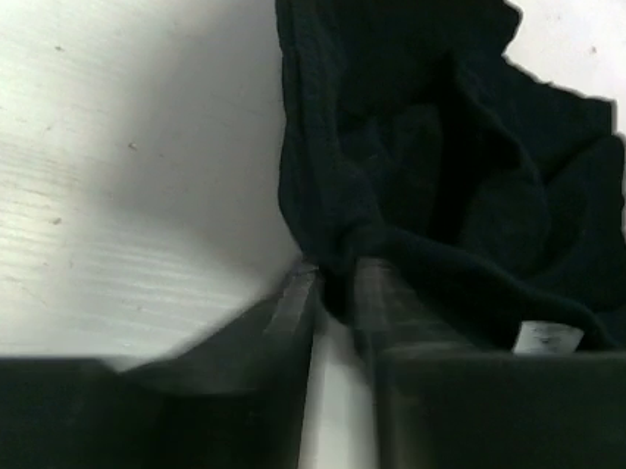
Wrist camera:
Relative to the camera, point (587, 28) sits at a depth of 48.8 cm.
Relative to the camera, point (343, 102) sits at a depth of 30.3 cm.
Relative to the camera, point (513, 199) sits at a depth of 32.8 cm.
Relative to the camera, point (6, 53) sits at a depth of 22.6 cm.
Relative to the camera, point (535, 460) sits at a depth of 3.1 cm.
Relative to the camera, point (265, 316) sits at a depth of 10.0 cm.
